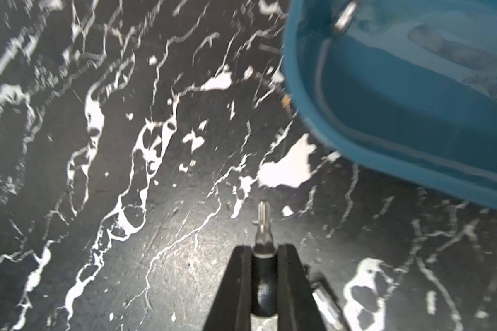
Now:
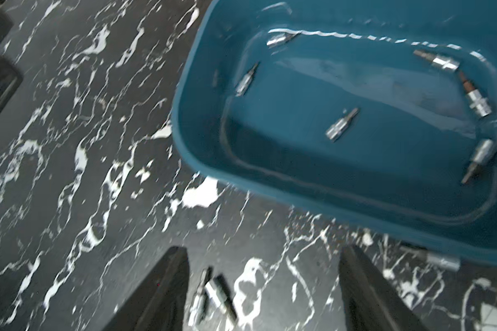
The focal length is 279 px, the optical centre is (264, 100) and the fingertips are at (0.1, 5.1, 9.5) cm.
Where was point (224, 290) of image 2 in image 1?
[330, 296]
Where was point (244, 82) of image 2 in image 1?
[346, 14]
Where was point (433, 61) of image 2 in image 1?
out of view
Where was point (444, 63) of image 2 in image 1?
out of view
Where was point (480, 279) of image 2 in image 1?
out of view
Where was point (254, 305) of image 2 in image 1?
[375, 317]
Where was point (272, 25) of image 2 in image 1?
out of view
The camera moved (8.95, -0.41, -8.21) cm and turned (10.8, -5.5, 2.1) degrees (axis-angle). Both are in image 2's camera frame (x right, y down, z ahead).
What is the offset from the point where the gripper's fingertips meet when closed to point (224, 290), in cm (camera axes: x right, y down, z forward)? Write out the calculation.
In image 1: (330, 296)
Lens distortion: small
With the camera's turn undone = (330, 296) rotated by (-10.8, 5.5, -2.1) degrees = (384, 393)
Shift in x = 384 − 224 = 160 px
Pixels from centre = 384 − 264 = 120 px
Depth = (focal length × move right − pixels from centre × move ahead) / shift = (279 × 8.95 − 120 × (-8.21)) / 160 = (2497.05 − (-985.2)) / 160 = 3482.25 / 160 = 21.8 cm
Right of the camera ≈ -3.1 cm
Down from the camera ≈ 13.9 cm
From the fingertips = (right, down, depth) − fingertips = (-3.1, 13.9, 21.8) − (0.1, 5.1, 9.5) = (-3.2, 8.8, 12.3) cm
If I closed now, would that point be between the fingertips? no
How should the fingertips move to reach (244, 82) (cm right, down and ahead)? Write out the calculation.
In image 1: (346, 14)
Lens distortion: small
With the camera's turn undone = (346, 14) rotated by (-10.8, 5.5, -2.1) degrees = (370, 64)
Shift in x = 370 − 244 = 126 px
Pixels from centre = 370 − 264 = 106 px
Depth = (focal length × move right − pixels from centre × move ahead) / shift = (279 × 8.95 − 106 × (-8.21)) / 126 = (2497.05 − (-870.26)) / 126 = 3367.31 / 126 = 26.7 cm
Right of the camera = (x − centre x) × depth / focal length = (244 − 264) × 26.7 / 279 = -1.9 cm
Down from the camera = (y − centre y) × depth / focal length = (82 − 100) × 26.7 / 279 = -1.7 cm
From the fingertips = (right, down, depth) − fingertips = (-1.9, -1.7, 26.7) − (0.1, 5.1, 9.5) = (-2.0, -6.8, 17.2) cm
If I closed now, would that point be between the fingertips? no
